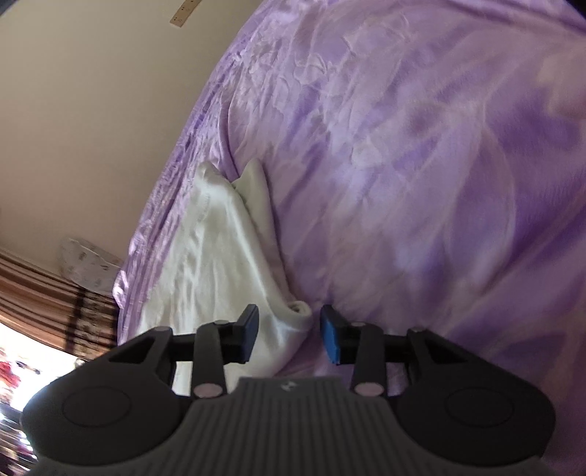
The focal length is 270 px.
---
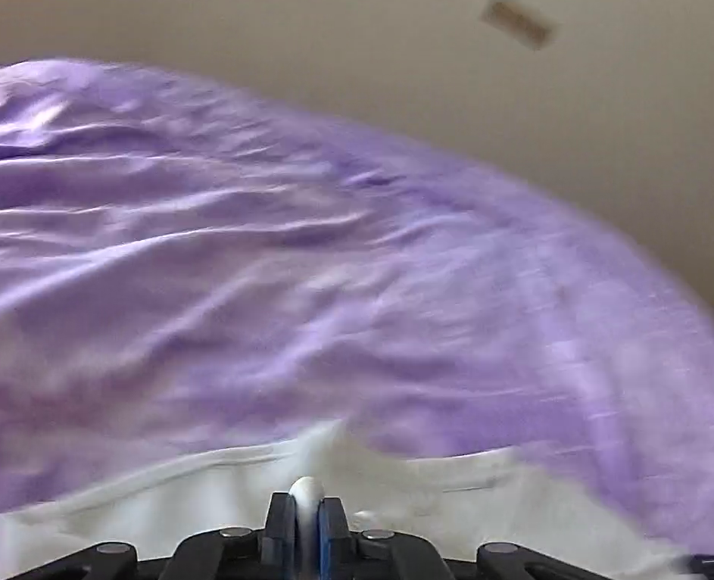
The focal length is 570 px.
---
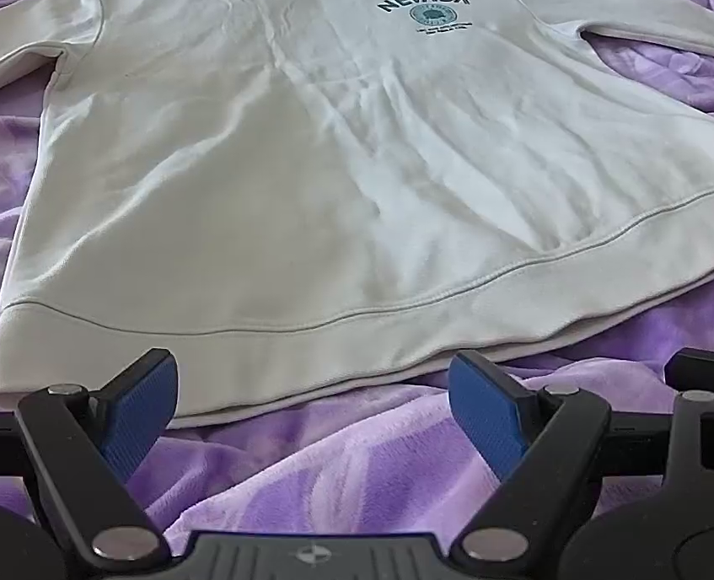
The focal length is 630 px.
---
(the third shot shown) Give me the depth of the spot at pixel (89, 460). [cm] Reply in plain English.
The depth is 7.7 cm.

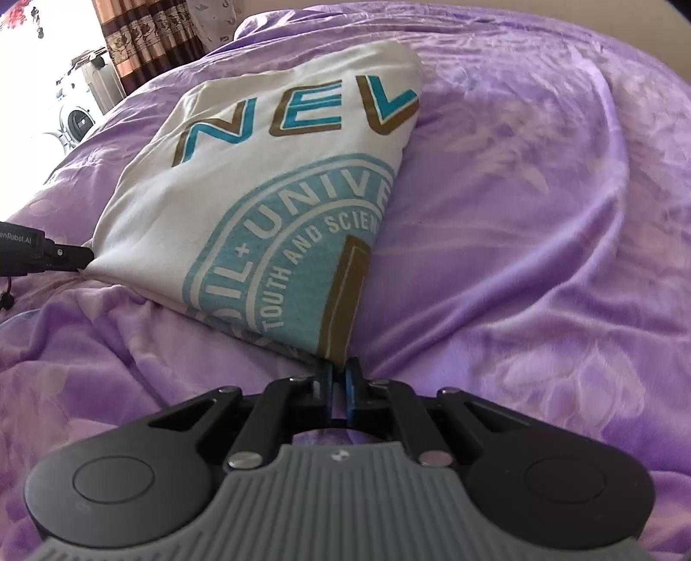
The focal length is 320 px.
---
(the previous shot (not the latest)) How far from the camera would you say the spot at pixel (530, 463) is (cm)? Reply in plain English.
Approximately 8.1 cm.

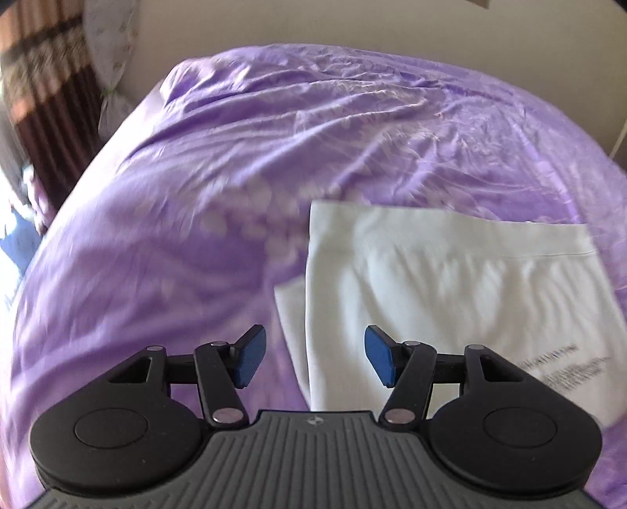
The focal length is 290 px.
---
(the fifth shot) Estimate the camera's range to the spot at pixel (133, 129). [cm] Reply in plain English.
Depth: 60.9 cm.

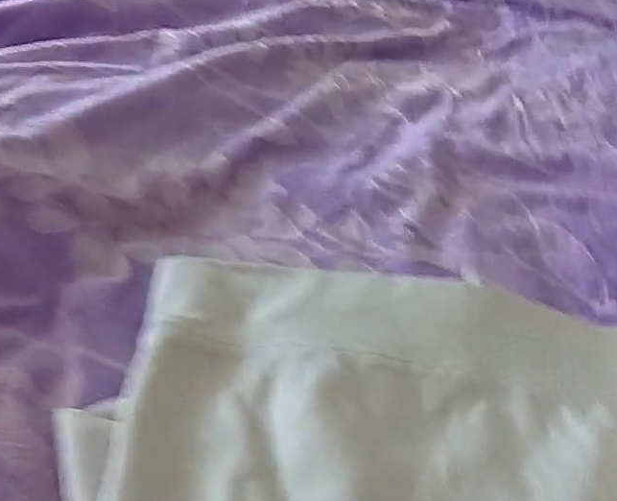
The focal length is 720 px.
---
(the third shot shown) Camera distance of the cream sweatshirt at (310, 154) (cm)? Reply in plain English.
The cream sweatshirt at (310, 154) sits about 42.4 cm away.

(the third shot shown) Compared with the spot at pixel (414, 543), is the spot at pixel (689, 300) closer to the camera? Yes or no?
No

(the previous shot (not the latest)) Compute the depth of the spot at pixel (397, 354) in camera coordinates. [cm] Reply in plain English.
Roughly 9.9 cm.

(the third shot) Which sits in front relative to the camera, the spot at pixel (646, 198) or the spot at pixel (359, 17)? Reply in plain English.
I'd say the spot at pixel (646, 198).

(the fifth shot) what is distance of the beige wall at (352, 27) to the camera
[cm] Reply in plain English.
Its depth is about 120.4 cm.

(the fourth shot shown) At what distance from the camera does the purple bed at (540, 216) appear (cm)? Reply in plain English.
I'd estimate 16.3 cm.

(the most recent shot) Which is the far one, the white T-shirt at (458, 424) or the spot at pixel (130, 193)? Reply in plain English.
The spot at pixel (130, 193) is more distant.

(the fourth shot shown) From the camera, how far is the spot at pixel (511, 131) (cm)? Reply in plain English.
Close to 23.1 cm.

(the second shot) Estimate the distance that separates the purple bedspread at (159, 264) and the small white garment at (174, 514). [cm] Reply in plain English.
They're about 22.1 cm apart.

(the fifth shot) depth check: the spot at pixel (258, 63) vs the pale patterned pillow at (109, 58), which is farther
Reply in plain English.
It would be the pale patterned pillow at (109, 58).

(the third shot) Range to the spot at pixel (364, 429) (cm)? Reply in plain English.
Around 19.4 cm.

